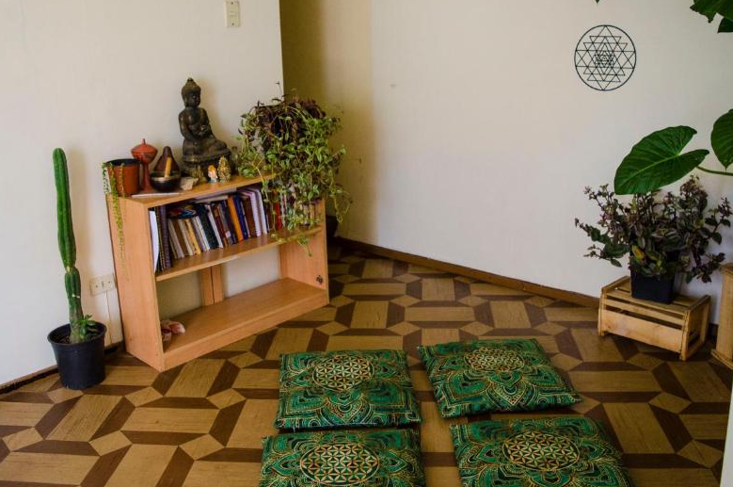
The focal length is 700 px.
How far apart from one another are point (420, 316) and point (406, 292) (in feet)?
1.09

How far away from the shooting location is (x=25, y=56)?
2.68 metres

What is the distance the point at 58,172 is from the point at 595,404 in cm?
224

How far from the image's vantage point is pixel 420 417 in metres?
2.57

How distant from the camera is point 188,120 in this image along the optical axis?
3.10m

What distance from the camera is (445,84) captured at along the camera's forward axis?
3.87 meters

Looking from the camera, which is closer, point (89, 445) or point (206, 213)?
point (89, 445)

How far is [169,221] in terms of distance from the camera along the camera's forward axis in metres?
3.07

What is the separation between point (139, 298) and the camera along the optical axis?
2.99 m

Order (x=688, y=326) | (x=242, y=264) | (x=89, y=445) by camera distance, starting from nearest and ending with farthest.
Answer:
(x=89, y=445)
(x=688, y=326)
(x=242, y=264)

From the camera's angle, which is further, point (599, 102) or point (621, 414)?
point (599, 102)

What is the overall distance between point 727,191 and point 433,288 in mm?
1528

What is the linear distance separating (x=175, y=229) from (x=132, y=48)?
812 millimetres

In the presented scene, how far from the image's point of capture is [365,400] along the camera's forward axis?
2.63 meters

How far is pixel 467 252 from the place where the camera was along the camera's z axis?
4.03m

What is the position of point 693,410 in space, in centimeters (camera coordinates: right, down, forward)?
(119, 61, 263)

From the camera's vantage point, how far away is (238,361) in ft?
10.1

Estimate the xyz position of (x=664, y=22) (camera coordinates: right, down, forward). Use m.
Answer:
(1.30, -0.96, 3.05)

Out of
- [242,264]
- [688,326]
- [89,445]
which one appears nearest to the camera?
[89,445]

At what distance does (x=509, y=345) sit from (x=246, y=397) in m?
1.14

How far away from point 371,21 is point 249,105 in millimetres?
1087

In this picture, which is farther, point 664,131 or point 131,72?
point 131,72

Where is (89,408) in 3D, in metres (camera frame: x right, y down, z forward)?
(-1.08, 0.64, 2.72)
